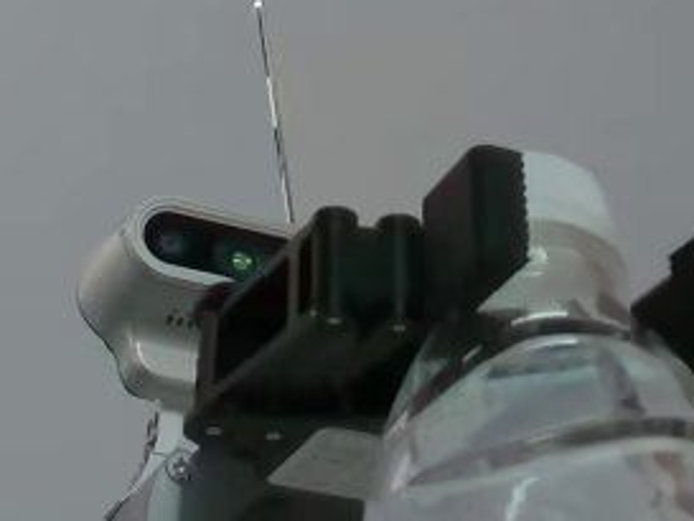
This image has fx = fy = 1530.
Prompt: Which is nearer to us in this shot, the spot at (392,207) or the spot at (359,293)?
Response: Comparing how far the spot at (392,207) and the spot at (359,293) are from the camera, the nearer is the spot at (359,293).

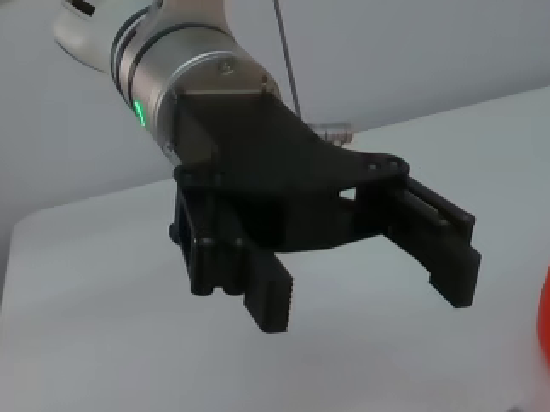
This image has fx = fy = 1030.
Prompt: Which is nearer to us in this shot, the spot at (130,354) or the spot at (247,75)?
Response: Comparing how far the spot at (130,354) and the spot at (247,75) are from the camera, the nearer is the spot at (247,75).

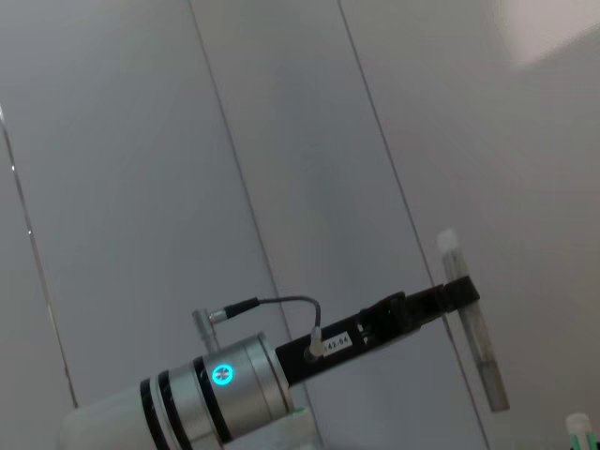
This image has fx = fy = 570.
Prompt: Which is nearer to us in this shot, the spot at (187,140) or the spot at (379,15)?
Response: Comparing how far the spot at (187,140) and the spot at (379,15) are from the camera, the nearer is the spot at (379,15).

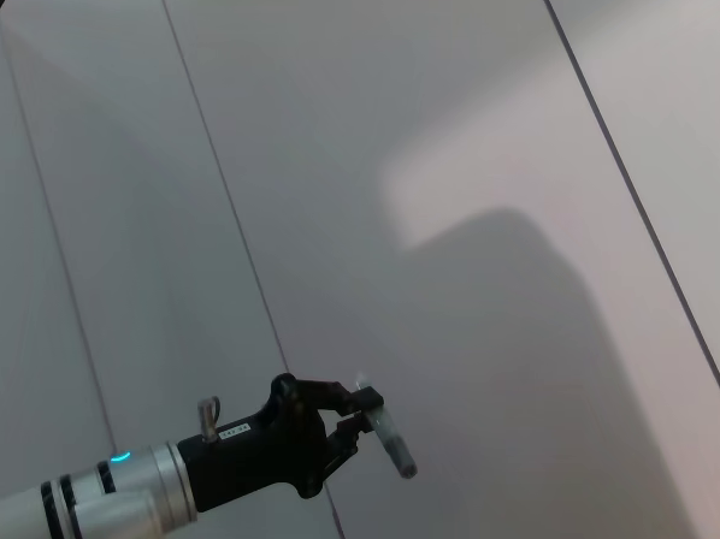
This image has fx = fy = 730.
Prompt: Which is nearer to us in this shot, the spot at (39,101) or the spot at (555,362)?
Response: Comparing how far the spot at (39,101) and the spot at (555,362) are from the camera, the nearer is the spot at (555,362).

